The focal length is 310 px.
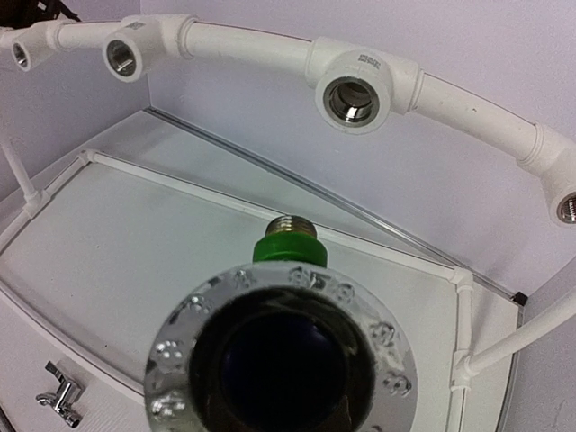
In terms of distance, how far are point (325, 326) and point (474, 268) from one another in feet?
2.16

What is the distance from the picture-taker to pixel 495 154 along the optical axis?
425 mm

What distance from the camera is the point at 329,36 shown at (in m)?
0.47

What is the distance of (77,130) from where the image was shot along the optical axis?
69.3 cm

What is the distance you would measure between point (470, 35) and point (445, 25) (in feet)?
0.13

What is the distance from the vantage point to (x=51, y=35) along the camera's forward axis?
10.23 inches

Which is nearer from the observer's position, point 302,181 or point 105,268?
point 105,268

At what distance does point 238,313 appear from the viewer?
6.8 centimetres

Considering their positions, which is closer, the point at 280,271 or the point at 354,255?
the point at 280,271

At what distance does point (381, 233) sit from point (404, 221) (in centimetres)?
6.4

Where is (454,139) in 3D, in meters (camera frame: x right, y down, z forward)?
(0.292, -0.130, 0.457)

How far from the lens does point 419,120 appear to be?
1.560 ft

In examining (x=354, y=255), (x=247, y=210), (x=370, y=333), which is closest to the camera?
(x=370, y=333)

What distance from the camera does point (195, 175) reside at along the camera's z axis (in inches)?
26.06

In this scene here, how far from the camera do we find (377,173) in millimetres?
593

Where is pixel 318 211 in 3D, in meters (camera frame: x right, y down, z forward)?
(0.074, -0.012, 0.627)
